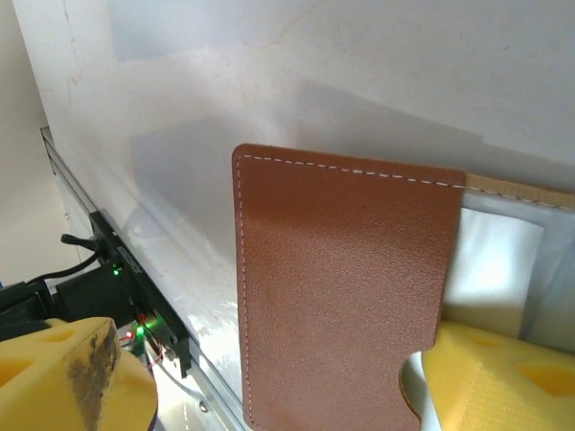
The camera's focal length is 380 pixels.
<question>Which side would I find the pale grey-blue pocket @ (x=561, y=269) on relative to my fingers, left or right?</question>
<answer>right</answer>
